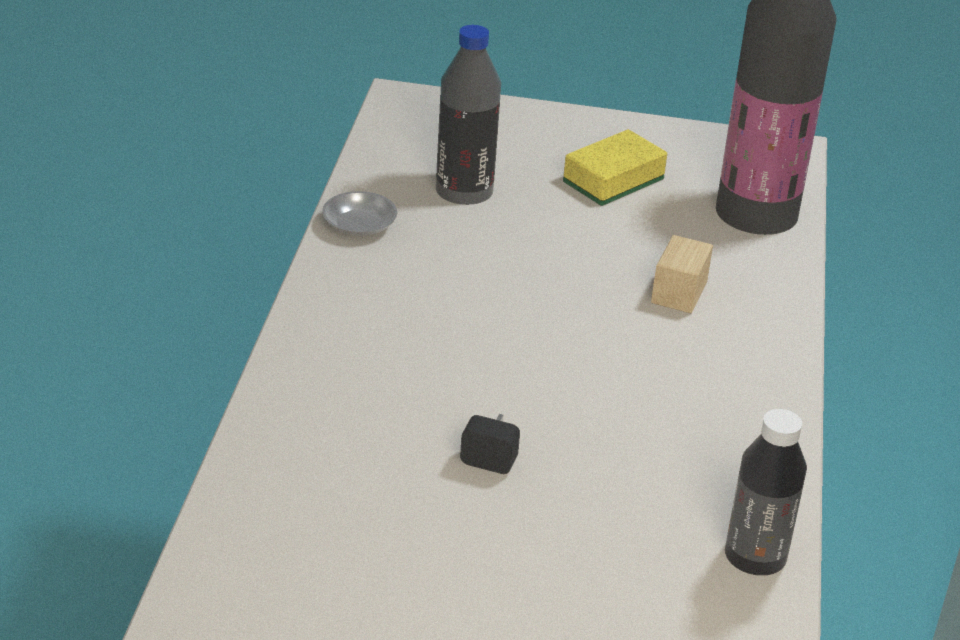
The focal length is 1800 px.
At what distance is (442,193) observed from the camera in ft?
6.203

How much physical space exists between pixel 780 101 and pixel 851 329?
1.404 m

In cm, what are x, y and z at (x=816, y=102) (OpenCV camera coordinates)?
(33.7, -21.8, 179.9)

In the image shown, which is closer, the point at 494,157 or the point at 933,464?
the point at 494,157

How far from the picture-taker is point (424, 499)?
151.1cm

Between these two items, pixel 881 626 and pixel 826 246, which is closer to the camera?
pixel 881 626

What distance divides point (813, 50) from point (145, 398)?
145.1 cm

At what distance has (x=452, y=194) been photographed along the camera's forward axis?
1.882 m

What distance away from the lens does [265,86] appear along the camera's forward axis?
12.119 feet

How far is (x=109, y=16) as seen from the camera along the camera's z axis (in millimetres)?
3904

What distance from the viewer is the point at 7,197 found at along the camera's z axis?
3.303m

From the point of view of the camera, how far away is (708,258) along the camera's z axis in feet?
5.775

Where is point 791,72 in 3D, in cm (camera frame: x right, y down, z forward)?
(30.5, -24.3, 176.1)

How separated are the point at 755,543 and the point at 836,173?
2.209 meters

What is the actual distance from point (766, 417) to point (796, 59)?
490 mm

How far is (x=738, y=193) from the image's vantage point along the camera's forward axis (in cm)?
185.6

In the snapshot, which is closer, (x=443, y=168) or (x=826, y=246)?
(x=443, y=168)
